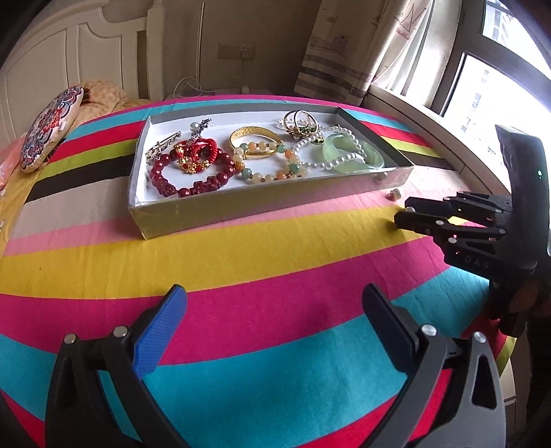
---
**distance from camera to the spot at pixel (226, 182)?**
That's 17.5 cm.

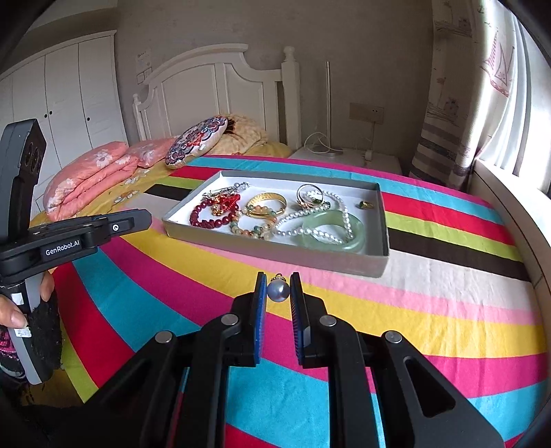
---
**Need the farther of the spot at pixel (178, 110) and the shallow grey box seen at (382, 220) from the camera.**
Looks like the spot at pixel (178, 110).

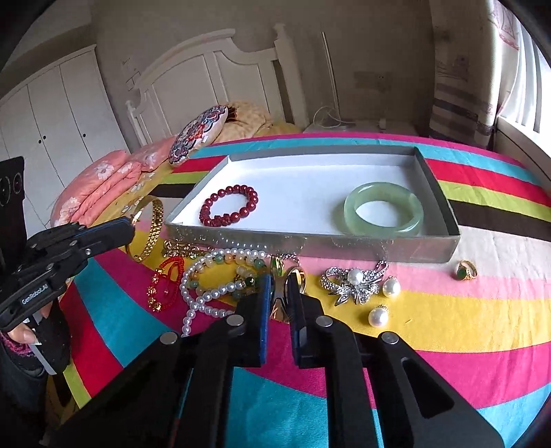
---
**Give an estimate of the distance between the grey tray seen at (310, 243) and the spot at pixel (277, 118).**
Approximately 106.0 cm.

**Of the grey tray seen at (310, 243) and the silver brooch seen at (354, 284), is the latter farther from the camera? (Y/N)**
N

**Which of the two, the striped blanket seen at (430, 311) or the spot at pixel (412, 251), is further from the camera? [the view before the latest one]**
That's the spot at pixel (412, 251).

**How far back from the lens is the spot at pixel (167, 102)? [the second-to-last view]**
About 125.8 cm.

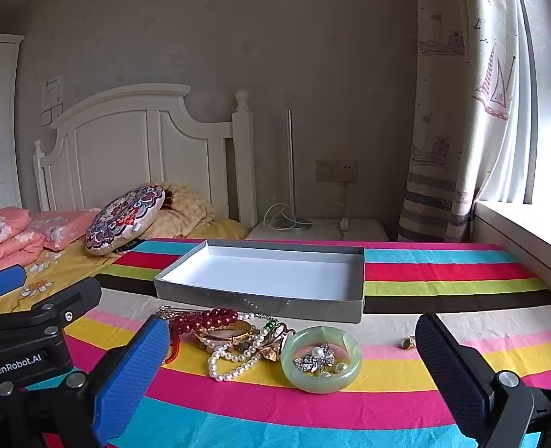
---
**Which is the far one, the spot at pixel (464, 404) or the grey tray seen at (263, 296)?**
The grey tray seen at (263, 296) sits farther back.

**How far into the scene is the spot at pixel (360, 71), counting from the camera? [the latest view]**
I'd estimate 105.0 cm.

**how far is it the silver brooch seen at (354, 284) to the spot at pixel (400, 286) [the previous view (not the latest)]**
They're about 3.8 cm apart.

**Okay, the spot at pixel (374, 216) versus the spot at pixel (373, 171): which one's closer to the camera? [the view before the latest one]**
The spot at pixel (374, 216).

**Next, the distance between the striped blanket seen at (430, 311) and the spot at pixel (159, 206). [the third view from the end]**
That's roughly 45.7 cm.

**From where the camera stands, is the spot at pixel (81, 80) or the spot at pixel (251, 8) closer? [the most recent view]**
The spot at pixel (251, 8) is the nearer one.

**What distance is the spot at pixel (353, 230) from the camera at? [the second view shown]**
The depth is 24.5 cm.

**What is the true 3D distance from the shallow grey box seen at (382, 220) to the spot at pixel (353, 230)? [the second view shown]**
I'd say 4.1 cm.

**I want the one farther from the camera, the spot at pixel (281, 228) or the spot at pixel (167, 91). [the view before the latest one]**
Probably the spot at pixel (167, 91).

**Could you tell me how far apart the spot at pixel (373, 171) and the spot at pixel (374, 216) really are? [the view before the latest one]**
approx 9.2 cm

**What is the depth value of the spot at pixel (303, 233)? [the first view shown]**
I'd say 16.1 cm.

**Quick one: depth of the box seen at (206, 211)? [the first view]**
Around 13.9 cm.

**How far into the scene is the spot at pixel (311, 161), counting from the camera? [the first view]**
Maybe 22.4 cm.

